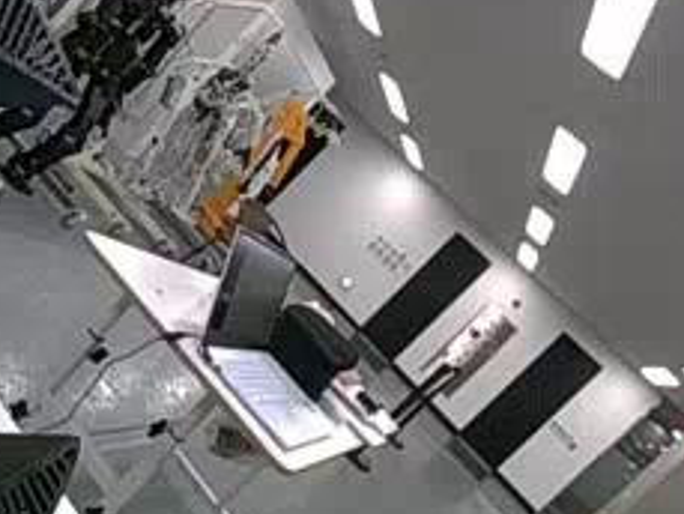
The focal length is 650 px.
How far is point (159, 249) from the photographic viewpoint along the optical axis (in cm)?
451.9

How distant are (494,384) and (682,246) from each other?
4.707 metres

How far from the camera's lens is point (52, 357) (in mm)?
2317

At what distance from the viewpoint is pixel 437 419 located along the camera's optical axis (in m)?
9.079

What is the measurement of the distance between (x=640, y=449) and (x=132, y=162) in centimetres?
779.8

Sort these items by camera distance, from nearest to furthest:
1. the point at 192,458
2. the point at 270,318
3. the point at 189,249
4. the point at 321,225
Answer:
1. the point at 270,318
2. the point at 192,458
3. the point at 189,249
4. the point at 321,225

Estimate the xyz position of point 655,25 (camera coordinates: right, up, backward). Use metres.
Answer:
(1.470, 1.088, -3.123)

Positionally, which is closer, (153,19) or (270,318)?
(270,318)

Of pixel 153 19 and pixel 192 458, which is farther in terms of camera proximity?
pixel 153 19

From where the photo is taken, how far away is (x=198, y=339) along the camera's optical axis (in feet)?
3.715

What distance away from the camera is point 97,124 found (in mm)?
3415

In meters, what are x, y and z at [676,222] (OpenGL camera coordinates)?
(2.323, 0.237, -4.621)

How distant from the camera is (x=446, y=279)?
9.092 meters

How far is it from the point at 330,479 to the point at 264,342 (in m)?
2.684

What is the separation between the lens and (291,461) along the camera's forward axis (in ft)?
3.522

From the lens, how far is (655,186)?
443.1 cm

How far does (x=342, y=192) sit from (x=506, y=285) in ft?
8.574

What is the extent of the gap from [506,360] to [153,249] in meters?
6.077

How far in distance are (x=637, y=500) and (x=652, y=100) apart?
5326 millimetres

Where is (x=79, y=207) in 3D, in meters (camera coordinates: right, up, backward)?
(-1.582, 0.296, -3.825)

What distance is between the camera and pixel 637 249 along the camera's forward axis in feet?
18.244

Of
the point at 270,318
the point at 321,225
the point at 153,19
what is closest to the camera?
the point at 270,318

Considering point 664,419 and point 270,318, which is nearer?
point 270,318
